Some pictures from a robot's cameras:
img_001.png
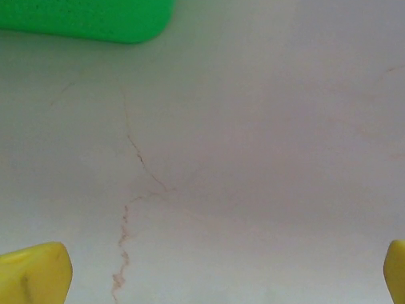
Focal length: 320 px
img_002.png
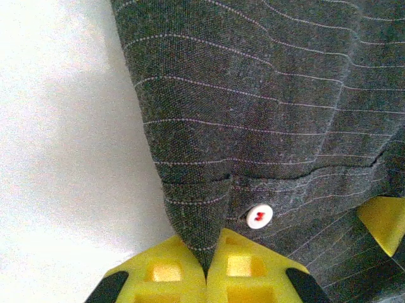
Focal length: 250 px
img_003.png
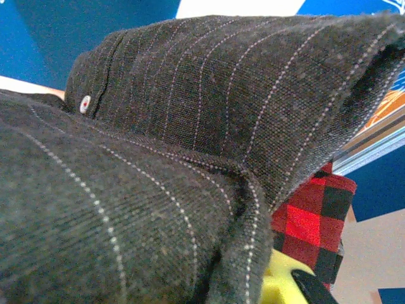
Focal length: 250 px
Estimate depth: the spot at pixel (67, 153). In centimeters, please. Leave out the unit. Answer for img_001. 20.5
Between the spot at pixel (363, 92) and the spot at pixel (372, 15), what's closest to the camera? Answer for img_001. spot at pixel (363, 92)
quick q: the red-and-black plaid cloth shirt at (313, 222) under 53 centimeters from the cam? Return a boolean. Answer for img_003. true
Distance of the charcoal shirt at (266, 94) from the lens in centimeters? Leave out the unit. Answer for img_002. 10.3
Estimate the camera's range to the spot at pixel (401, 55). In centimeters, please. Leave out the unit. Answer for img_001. 24.6
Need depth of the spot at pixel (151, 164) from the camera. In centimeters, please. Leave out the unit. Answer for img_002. 12.0
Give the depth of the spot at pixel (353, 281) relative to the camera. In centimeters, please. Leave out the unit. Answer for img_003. 44.7
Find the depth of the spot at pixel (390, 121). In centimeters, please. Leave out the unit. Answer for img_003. 40.9
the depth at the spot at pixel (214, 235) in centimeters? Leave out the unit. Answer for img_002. 7.6
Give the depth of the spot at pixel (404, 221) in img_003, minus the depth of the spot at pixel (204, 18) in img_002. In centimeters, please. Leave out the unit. 31.6
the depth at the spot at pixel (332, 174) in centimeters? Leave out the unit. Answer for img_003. 30.6
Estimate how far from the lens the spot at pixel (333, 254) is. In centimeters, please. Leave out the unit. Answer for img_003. 27.8
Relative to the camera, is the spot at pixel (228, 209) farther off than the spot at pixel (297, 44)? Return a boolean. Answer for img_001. false
